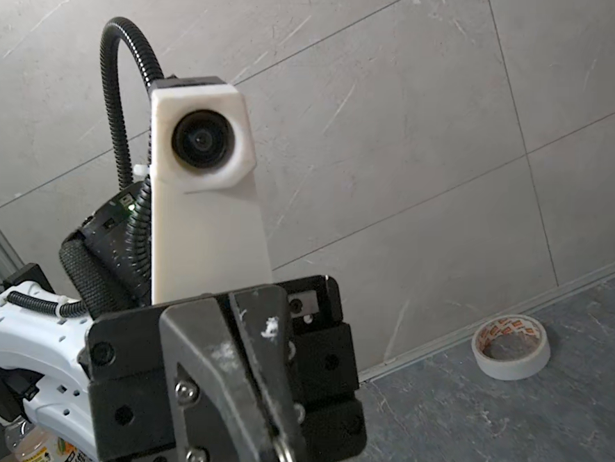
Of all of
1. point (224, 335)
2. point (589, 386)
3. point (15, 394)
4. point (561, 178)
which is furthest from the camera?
point (561, 178)

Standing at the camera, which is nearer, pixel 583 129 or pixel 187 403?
pixel 187 403

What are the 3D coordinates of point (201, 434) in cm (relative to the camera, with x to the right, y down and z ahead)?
(-3.5, 6.3, 15.3)

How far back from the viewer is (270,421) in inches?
4.59

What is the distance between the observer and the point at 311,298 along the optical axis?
0.20 m

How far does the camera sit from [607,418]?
0.49 metres

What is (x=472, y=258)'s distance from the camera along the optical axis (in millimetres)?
728

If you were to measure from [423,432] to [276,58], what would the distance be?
0.48 meters

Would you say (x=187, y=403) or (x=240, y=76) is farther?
(x=240, y=76)

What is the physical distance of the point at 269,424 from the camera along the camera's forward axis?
115mm

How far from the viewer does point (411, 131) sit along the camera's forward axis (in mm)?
656

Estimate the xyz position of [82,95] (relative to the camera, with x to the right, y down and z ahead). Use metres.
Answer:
(-0.298, -0.167, 0.612)

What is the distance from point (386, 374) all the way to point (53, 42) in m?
0.61

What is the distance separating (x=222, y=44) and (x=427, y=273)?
432 mm

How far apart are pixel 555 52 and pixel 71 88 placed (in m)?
0.65

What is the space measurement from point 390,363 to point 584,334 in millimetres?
258

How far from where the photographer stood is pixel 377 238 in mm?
707

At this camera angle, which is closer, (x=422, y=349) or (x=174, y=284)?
(x=174, y=284)

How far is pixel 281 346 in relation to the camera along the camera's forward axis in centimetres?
14.1

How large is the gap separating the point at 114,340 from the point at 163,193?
2.00 inches

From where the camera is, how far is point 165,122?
15.3 cm

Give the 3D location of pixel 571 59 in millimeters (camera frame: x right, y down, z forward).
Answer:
(357, -217, 640)

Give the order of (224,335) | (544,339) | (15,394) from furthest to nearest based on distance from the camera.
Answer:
(544,339)
(15,394)
(224,335)
